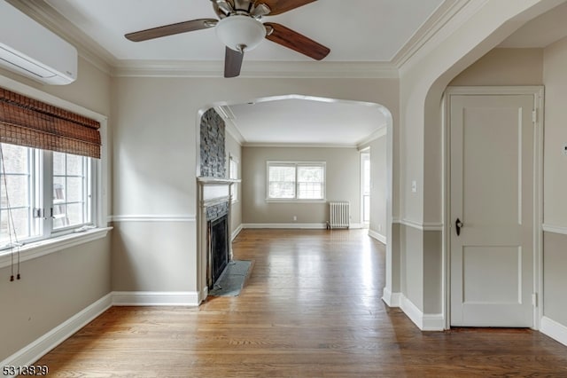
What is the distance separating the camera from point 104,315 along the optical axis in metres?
2.69

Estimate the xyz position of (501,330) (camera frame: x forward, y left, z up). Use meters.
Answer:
(2.42, -1.90, -1.23)

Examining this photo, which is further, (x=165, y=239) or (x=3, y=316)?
(x=165, y=239)

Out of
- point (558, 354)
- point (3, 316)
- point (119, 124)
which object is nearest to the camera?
point (3, 316)

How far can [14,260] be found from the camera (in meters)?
1.84

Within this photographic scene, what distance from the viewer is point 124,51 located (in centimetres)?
261

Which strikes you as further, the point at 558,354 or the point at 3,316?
the point at 558,354

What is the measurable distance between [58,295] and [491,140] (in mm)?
3826

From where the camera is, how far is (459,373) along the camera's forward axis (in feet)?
6.28

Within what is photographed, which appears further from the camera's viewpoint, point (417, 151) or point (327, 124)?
point (327, 124)

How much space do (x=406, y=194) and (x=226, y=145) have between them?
13.0ft

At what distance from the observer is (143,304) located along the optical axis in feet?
9.52

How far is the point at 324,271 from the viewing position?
4117 mm

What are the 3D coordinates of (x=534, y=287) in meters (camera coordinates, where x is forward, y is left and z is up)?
(2.40, -2.17, -0.85)

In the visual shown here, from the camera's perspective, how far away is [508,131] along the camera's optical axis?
2422 mm

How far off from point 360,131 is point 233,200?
3.34 meters

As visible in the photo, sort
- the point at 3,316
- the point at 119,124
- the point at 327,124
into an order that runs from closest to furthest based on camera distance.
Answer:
the point at 3,316 < the point at 119,124 < the point at 327,124

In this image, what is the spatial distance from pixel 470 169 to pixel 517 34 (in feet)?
3.63

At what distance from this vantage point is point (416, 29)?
88.7 inches

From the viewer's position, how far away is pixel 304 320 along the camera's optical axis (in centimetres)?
262

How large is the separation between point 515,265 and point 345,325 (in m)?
1.56

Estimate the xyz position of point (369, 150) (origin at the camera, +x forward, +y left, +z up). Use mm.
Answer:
(7465, -2317, 1034)

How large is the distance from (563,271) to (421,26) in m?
2.29
